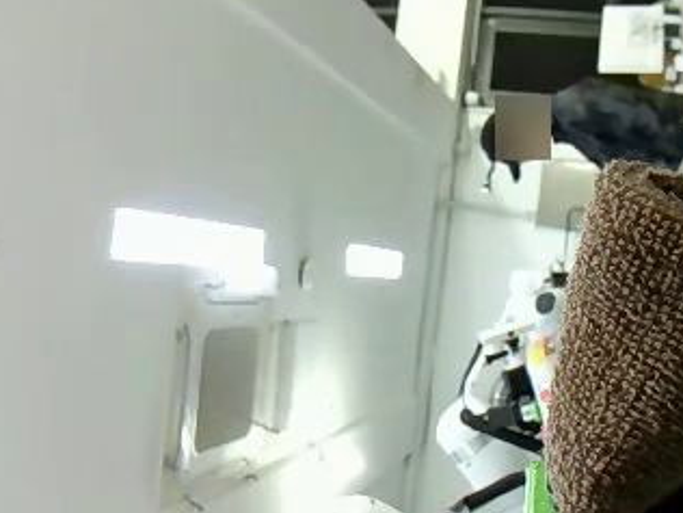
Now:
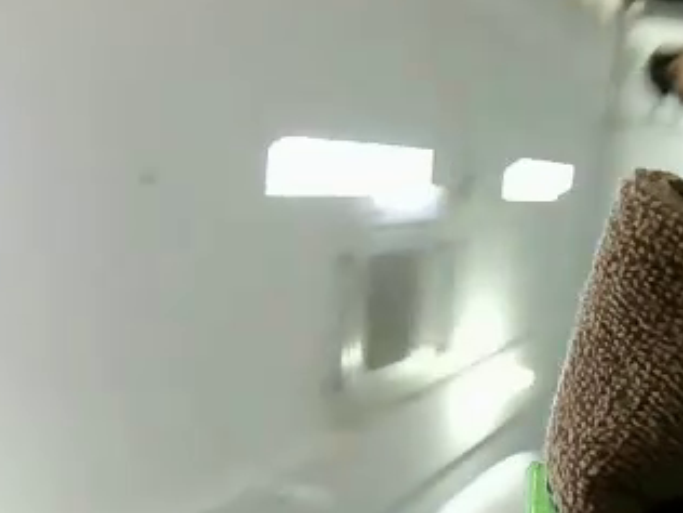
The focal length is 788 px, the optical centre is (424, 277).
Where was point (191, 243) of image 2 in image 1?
[30, 307]
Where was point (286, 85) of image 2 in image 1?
[128, 153]
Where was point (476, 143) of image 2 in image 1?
[311, 223]
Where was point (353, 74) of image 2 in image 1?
[194, 147]
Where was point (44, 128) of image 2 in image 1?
out of view
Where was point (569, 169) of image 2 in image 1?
[399, 255]
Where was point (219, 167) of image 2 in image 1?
[59, 232]
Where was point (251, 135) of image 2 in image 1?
[92, 201]
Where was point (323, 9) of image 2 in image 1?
[167, 80]
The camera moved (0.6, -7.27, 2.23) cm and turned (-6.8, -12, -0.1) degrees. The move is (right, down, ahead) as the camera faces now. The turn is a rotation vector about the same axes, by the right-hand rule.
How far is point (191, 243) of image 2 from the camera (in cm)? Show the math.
Match in image 1: (30, 307)
Lens distortion: too large to triangulate
Estimated depth ≈ 220.9 cm
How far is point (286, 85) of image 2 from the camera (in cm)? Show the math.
Match in image 1: (128, 153)
Lens distortion: too large to triangulate
Estimated depth ≈ 249.2 cm
